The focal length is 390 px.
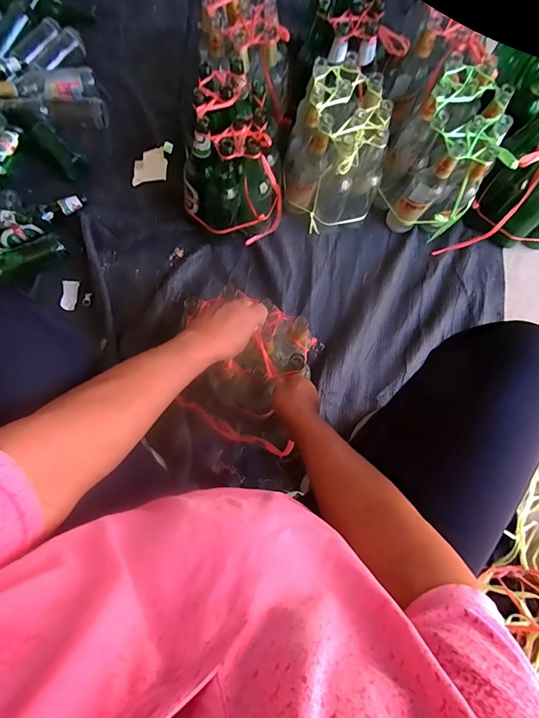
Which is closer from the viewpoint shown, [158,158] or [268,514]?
[268,514]

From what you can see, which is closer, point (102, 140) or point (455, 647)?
point (455, 647)

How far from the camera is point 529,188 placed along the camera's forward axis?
814 mm

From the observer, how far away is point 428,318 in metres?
0.908

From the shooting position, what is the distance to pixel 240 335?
568 mm

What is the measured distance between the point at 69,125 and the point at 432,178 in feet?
2.959

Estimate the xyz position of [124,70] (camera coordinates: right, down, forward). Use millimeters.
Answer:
(-432, -863, 1168)

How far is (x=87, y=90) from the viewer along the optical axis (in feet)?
3.345

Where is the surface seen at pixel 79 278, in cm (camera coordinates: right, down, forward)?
(-45.3, -19.2, 93.4)

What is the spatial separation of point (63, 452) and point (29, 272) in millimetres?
727

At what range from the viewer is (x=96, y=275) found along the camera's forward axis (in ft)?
3.054

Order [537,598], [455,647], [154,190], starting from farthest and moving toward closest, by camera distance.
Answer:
[154,190] > [537,598] > [455,647]

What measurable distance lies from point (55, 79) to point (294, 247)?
0.761 meters

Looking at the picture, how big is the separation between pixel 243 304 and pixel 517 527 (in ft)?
2.264

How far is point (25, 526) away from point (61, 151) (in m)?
1.026

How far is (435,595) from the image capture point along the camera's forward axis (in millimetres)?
287

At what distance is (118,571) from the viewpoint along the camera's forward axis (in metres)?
0.273

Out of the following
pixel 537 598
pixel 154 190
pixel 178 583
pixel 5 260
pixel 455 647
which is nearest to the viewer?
pixel 455 647

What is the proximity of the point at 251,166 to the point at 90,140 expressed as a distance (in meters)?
0.511

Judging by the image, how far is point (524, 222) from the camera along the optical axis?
874 millimetres

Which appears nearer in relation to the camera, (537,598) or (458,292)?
(537,598)

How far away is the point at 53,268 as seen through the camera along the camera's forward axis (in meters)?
0.914

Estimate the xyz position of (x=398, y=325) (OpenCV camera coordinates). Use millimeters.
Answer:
(301, -79, 914)
